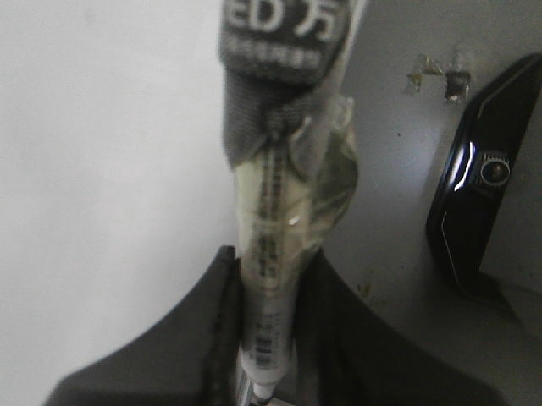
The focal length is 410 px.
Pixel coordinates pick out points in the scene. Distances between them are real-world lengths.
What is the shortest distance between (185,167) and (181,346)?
0.217 meters

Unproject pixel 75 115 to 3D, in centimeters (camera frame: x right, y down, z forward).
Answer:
(-11.0, -3.9, 23.5)

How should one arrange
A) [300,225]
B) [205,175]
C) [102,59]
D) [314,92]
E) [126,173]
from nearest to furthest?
[314,92]
[300,225]
[102,59]
[126,173]
[205,175]

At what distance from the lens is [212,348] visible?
0.233 ft

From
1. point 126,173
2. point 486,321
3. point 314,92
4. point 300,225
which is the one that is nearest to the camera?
point 314,92

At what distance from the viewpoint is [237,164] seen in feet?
0.263

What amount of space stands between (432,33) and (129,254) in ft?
3.176

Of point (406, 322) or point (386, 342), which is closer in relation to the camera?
point (386, 342)

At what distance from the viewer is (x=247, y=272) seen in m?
0.099

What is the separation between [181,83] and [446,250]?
2.730ft

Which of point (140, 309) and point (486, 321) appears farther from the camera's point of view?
point (486, 321)

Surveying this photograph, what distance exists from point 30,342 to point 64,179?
0.332 feet

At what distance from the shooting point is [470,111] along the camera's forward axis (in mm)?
949

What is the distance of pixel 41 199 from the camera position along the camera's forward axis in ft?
0.772

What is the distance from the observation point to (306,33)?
0.204 ft

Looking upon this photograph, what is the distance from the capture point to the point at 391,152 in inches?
40.59

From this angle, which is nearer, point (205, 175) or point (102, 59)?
point (102, 59)

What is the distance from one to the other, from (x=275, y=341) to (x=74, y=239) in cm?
18.6

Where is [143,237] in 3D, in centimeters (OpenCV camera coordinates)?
(-8.6, 3.6, 28.0)

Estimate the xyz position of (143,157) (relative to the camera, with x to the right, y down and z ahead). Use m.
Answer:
(-0.082, -0.017, 0.265)

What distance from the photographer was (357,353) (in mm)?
70

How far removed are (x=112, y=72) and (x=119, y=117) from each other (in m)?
0.026

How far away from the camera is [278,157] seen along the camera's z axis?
7.5cm
